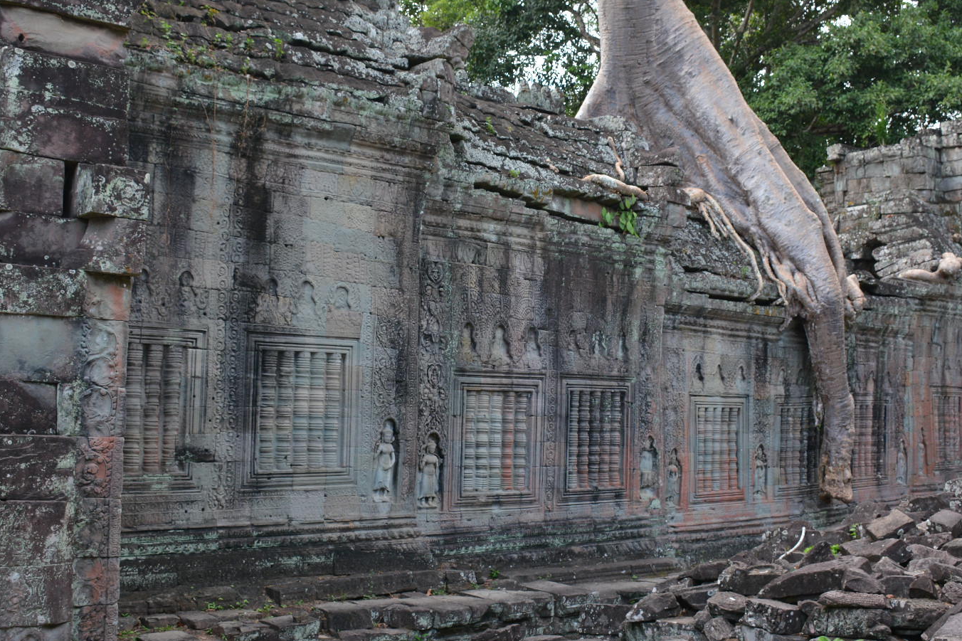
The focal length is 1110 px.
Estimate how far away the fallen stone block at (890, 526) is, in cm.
705.9
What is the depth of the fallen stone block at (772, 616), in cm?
553.9
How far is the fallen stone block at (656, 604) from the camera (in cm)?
622.5
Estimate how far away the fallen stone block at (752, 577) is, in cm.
610.5
